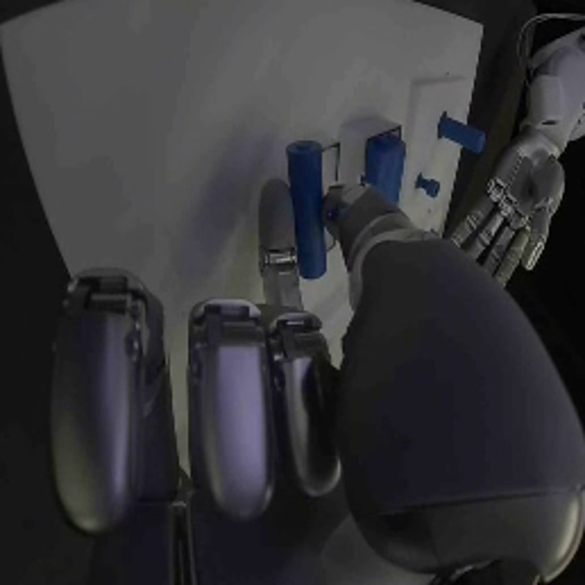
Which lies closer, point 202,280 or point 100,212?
point 100,212

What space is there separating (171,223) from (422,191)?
246 mm

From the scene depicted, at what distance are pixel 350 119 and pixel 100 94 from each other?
0.454 ft

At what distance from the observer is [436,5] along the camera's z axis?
7.22 inches

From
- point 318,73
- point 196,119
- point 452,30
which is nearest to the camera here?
point 196,119

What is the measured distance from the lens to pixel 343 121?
0.557ft

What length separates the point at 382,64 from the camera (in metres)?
0.172

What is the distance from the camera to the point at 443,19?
0.645ft

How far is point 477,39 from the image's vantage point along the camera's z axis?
25.2 centimetres

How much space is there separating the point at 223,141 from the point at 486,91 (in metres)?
0.401

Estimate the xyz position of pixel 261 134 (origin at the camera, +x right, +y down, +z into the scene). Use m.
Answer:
(-0.016, -0.059, 0.137)

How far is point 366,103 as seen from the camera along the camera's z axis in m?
0.177

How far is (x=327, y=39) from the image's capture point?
138 mm

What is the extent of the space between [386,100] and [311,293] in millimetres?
122

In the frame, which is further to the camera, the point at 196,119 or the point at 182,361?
the point at 182,361

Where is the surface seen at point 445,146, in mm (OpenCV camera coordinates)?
(160, -125, 281)

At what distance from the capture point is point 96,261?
0.347 feet

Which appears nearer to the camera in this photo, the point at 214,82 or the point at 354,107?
the point at 214,82

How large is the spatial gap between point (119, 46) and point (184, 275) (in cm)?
8.2

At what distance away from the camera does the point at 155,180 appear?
0.112 metres

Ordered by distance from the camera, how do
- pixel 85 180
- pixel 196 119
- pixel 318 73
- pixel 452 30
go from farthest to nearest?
1. pixel 452 30
2. pixel 318 73
3. pixel 196 119
4. pixel 85 180

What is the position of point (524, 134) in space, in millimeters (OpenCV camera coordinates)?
(308, -171, 310)
